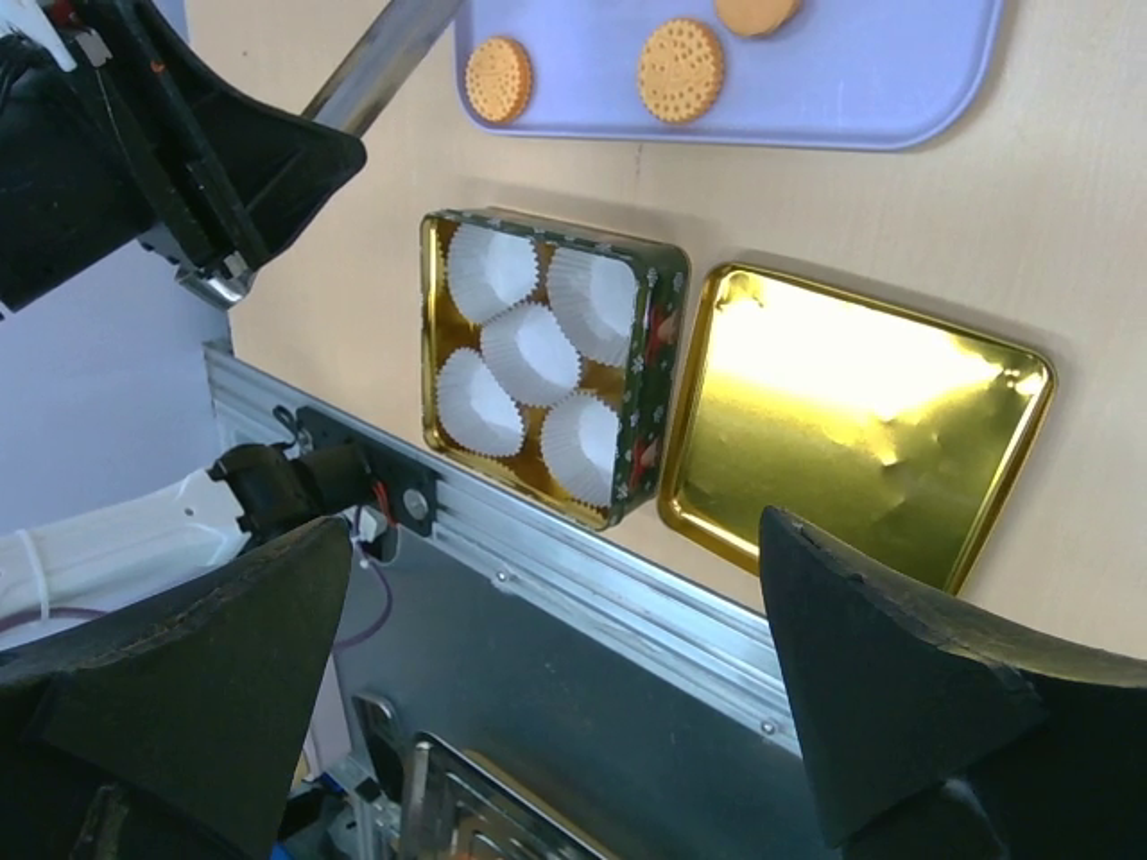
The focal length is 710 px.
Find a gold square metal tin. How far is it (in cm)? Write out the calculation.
Location: (857, 412)
Edge pixels: (681, 395), (1007, 494)
Apparent size = sqrt((1007 - 681)**2 + (494 - 395)**2) = 341 px
Real size ~ 17.7 cm
Depth = focal length * real size / apparent size = 710 * 17.7 / 341 = 36.9 cm
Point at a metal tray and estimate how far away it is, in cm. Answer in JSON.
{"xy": [873, 72], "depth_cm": 31.4}
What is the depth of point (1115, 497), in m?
0.310
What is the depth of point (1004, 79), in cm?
28.9
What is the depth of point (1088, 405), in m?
0.306
